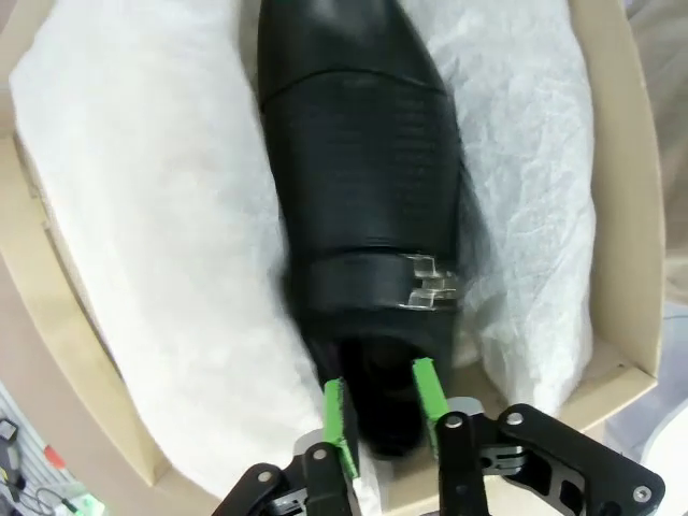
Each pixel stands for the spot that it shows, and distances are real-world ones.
measured distance pixel (45, 303) to pixel (288, 323) ... 21.7 cm
pixel (561, 325) depth estimate ... 19.7 cm
depth at pixel (610, 49) ... 14.5 cm
pixel (56, 254) z-depth ... 24.8 cm
pixel (45, 303) range from camera ... 23.7 cm
